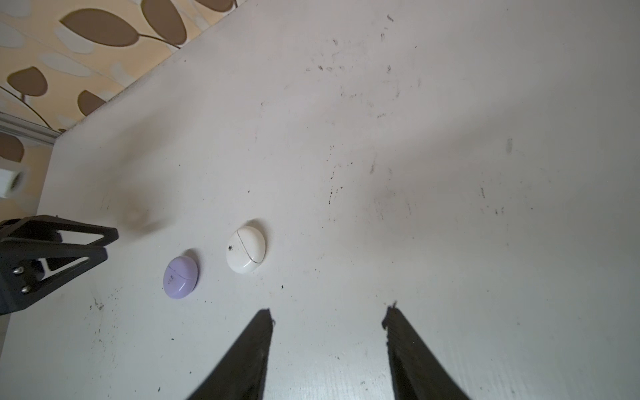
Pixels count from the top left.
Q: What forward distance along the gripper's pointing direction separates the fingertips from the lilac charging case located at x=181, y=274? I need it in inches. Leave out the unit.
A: 5.9
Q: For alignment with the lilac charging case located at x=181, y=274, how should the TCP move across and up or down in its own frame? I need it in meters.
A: left: 0.183, down: 0.125
